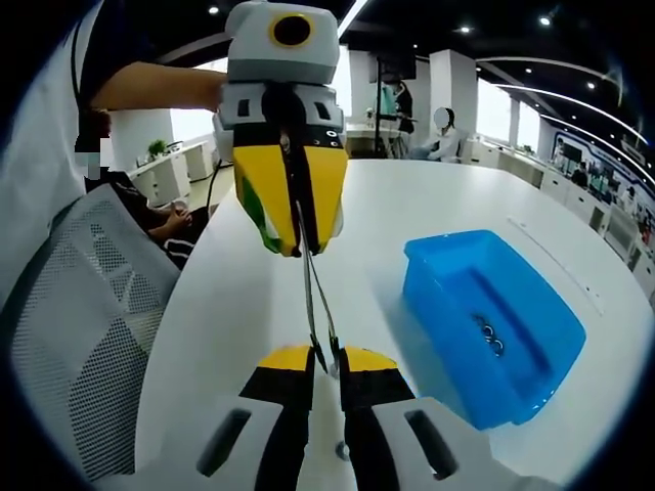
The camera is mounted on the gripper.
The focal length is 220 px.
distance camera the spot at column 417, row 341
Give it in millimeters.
Approximately 155 mm
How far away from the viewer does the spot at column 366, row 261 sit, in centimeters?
Approximately 24.1 cm
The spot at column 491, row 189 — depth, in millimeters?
Approximately 481 mm
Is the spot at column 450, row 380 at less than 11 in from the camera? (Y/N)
Y
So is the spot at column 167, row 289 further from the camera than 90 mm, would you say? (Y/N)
Y
